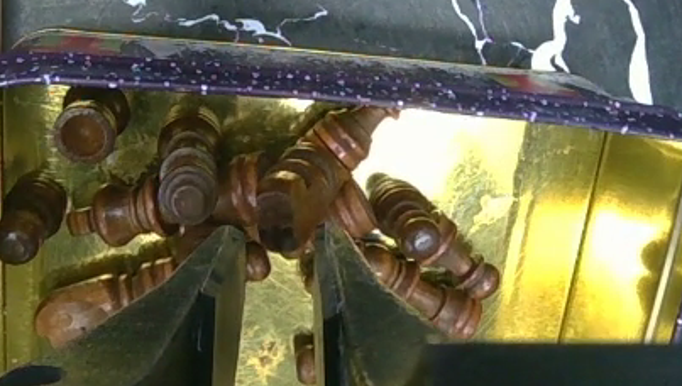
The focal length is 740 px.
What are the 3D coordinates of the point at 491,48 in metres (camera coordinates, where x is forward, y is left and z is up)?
(0.207, -0.042, 0.041)

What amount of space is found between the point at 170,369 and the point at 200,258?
0.04m

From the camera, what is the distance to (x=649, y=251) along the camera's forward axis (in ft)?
0.64

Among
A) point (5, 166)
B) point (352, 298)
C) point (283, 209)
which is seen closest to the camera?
point (352, 298)

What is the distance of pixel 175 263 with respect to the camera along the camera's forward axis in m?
0.19

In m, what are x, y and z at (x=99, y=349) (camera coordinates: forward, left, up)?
(0.083, 0.028, -0.018)

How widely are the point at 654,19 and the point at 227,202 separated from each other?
0.14m

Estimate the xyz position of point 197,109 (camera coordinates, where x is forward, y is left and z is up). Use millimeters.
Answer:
(191, 38, 22)

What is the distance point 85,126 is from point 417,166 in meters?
0.10

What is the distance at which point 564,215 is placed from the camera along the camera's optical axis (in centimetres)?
22.5

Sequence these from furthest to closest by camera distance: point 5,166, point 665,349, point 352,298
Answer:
point 5,166
point 352,298
point 665,349

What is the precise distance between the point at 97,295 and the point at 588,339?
14.2 cm

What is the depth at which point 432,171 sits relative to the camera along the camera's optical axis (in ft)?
0.70

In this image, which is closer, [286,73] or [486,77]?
[286,73]

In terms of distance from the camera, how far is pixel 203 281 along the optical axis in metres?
0.12

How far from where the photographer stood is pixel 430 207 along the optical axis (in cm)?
20.9

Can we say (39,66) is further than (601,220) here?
No

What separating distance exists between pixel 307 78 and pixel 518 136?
85 mm

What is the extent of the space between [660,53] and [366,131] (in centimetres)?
9.6

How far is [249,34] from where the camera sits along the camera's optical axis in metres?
0.19

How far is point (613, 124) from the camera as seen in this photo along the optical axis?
16.3 centimetres

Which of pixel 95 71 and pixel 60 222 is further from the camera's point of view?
pixel 60 222

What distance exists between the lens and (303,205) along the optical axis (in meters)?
0.17
